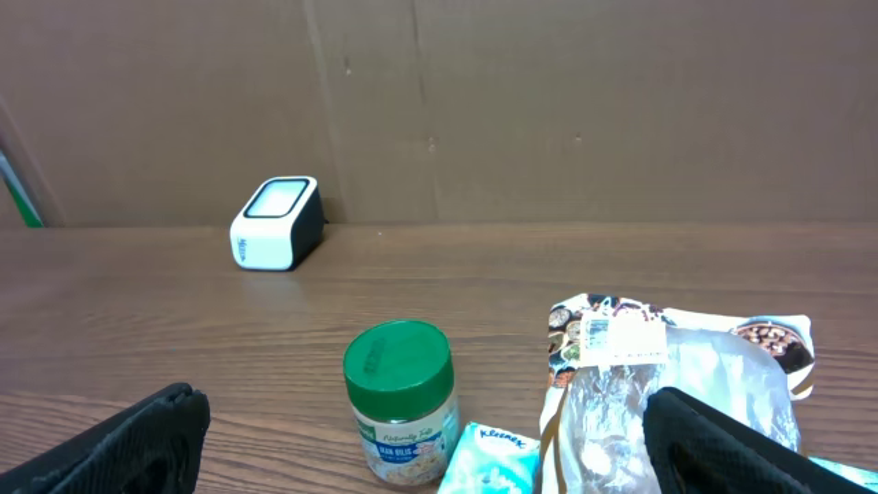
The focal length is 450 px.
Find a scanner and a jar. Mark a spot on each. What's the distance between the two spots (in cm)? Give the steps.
Scanner: pixel (276, 224), depth ~ 55.3 cm
Jar: pixel (398, 401), depth ~ 24.6 cm
Gap across the image ~ 21.0 cm
Depth gap = 55.3 - 24.6 = 30.7 cm
Total distance = sqrt(gap across the image**2 + depth gap**2) = sqrt(21.0**2 + 30.7**2) = 37.2 cm
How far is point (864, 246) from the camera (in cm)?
47.8
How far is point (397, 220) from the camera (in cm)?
67.7
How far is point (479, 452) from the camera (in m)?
0.266
